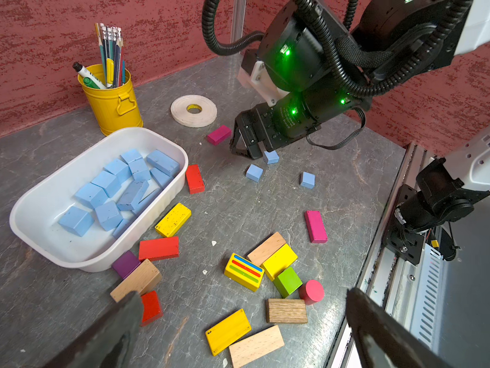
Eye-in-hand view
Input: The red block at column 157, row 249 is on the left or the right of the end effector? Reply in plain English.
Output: In this image, the red block at column 157, row 249 sits on the gripper's left.
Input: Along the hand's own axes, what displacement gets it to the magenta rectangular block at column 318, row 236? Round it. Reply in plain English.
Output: The fingertips will meet the magenta rectangular block at column 318, row 236 after a gripper-frame move of 14 centimeters right, 18 centimeters down and 24 centimeters forward.
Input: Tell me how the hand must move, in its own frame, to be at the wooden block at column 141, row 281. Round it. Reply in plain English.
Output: In the end effector's own frame, reaching the wooden block at column 141, row 281 takes a move of 15 centimeters left, 16 centimeters down and 14 centimeters forward.
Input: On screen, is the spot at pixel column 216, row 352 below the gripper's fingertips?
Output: Yes.
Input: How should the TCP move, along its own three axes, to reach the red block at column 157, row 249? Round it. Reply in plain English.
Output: Measured from the fingertips in the gripper's own frame, the red block at column 157, row 249 lies 14 centimeters left, 15 centimeters down and 19 centimeters forward.
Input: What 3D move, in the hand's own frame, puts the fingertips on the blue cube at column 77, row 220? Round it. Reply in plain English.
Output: Using the gripper's own axes, the move from the fingertips to the blue cube at column 77, row 220 is 26 centimeters left, 11 centimeters down and 20 centimeters forward.
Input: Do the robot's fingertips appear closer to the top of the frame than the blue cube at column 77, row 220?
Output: No.
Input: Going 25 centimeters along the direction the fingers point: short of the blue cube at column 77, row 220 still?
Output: no
